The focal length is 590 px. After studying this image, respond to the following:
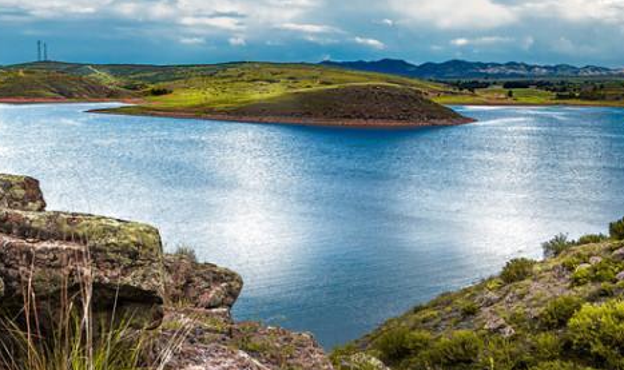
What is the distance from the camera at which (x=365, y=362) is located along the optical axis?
37.2ft

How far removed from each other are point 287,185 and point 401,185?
11.8 meters

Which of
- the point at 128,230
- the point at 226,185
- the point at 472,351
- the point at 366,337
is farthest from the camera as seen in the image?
the point at 226,185

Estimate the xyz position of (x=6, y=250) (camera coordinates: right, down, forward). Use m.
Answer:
(-3.20, 0.68, 6.05)

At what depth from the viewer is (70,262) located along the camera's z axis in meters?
6.15

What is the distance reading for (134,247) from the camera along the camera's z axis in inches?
264

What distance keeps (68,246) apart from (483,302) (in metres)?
14.4

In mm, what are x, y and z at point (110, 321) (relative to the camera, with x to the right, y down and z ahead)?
(-2231, 1502, 6483)

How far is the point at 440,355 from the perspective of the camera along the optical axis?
14.2m

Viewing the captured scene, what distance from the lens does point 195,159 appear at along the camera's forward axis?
75356 mm

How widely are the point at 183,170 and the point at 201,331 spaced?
192ft

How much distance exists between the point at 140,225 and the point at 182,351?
1.65 meters

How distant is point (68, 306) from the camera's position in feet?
19.3

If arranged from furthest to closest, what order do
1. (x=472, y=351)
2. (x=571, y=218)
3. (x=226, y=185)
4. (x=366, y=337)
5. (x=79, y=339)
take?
1. (x=226, y=185)
2. (x=571, y=218)
3. (x=366, y=337)
4. (x=472, y=351)
5. (x=79, y=339)

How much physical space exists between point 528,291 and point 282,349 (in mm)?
9775

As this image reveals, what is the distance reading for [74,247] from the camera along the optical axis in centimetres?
618

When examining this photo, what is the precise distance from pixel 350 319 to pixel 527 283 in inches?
318

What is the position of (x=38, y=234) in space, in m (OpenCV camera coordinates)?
(-3.09, 0.56, 6.54)

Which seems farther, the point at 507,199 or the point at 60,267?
the point at 507,199

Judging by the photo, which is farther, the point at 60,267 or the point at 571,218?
the point at 571,218

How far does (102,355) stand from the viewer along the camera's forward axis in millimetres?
5712

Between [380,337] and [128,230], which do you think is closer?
[128,230]

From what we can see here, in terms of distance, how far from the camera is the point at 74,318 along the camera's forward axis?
6148 mm
